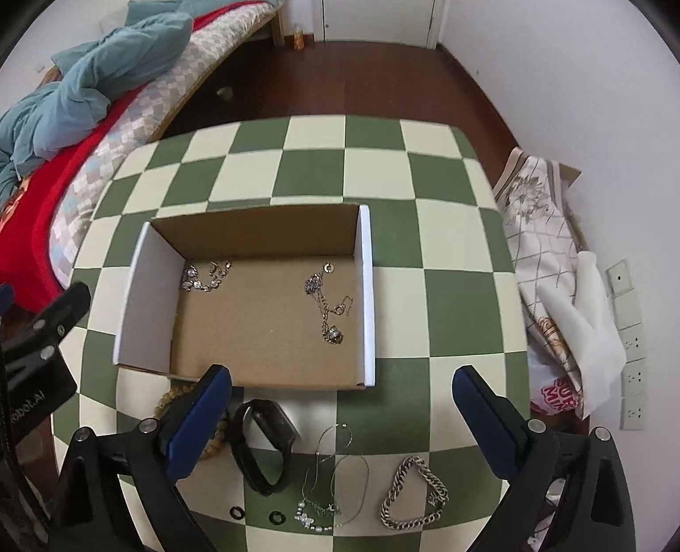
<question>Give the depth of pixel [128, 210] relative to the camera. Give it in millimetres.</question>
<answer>Roughly 282 mm from the viewpoint.</answer>
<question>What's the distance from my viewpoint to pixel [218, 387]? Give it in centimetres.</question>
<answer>9.2 cm, roughly.</answer>
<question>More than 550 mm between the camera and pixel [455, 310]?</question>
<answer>no</answer>
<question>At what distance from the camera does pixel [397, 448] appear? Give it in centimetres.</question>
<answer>Close to 18.1 cm.</answer>
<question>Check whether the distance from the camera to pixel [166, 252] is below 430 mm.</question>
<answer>yes</answer>
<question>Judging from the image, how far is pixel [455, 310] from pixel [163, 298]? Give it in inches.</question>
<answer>The distance is about 10.3 in.</answer>
